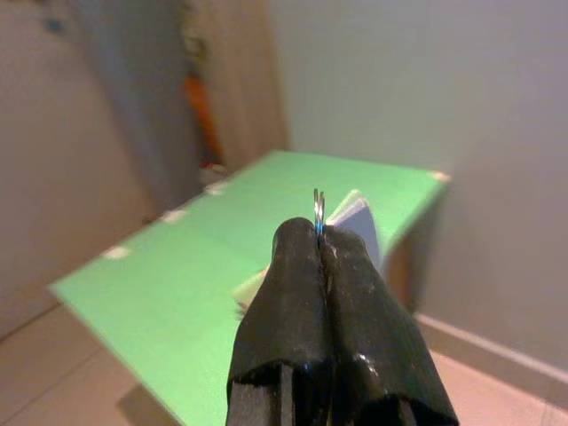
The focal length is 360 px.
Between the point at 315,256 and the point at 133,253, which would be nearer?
the point at 315,256

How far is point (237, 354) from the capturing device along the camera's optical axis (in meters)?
0.061

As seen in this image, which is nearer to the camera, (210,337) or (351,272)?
(351,272)

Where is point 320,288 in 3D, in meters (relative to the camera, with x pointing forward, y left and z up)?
(0.068, -0.007, -0.014)

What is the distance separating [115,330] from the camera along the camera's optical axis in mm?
489

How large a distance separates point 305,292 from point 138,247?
66.0 cm

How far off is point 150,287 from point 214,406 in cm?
24.3

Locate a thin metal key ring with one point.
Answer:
[317, 204]

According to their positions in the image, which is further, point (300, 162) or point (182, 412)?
point (300, 162)

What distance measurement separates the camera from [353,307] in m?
0.062

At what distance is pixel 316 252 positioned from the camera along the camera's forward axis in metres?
0.080

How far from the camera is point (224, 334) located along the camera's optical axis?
0.447 meters

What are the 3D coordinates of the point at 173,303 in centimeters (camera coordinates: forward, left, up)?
(51.1, 15.9, -12.8)

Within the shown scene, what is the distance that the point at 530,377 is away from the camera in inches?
29.96

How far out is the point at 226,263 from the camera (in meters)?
0.566

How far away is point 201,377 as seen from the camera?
40.0 cm

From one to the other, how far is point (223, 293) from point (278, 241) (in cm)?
44.3

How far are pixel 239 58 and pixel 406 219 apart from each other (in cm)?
71.2
